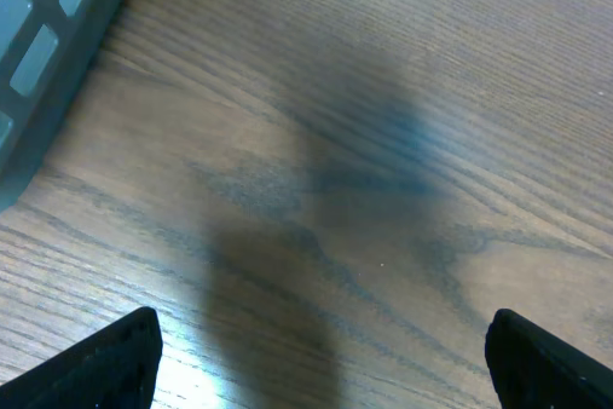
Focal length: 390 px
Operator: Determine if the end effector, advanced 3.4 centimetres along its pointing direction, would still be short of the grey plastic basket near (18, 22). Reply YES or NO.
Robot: YES
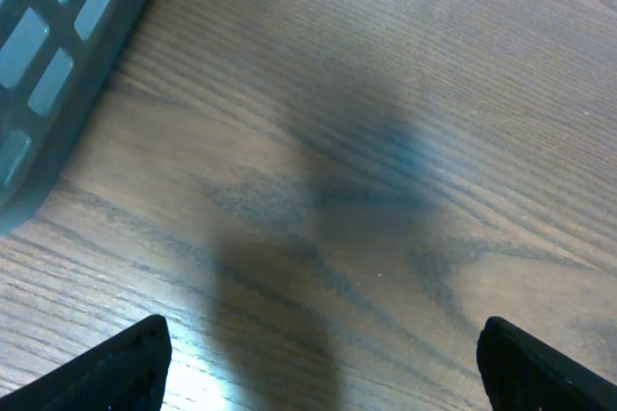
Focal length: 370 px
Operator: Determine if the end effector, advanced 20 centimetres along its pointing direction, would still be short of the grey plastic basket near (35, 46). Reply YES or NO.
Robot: NO
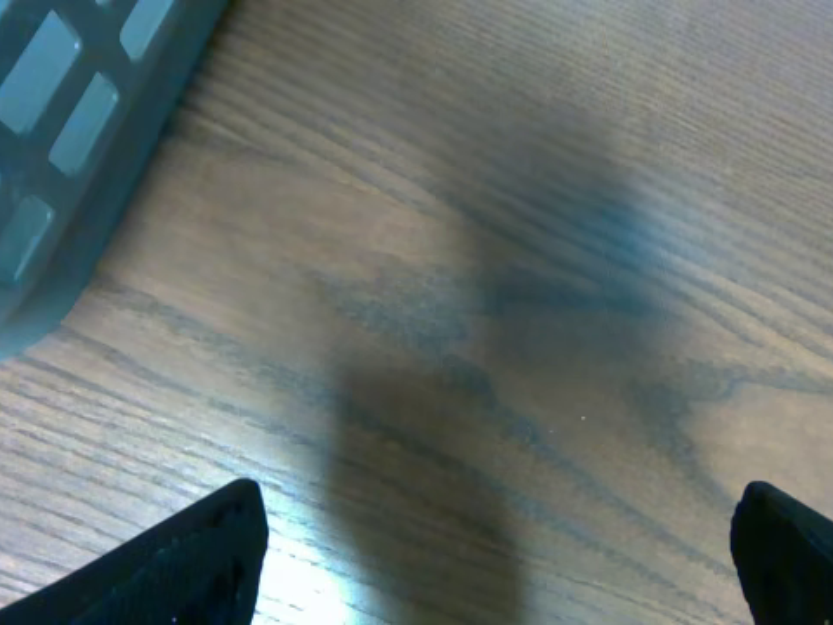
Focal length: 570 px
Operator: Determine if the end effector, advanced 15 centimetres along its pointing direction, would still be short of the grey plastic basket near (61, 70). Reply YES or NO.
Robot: NO
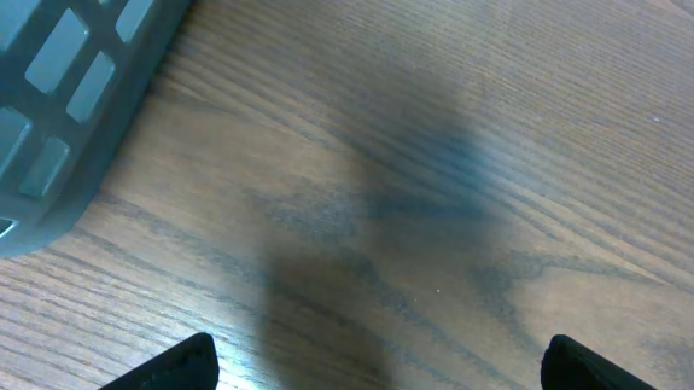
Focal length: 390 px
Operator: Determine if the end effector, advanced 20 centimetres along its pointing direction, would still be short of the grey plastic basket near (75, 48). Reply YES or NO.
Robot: NO
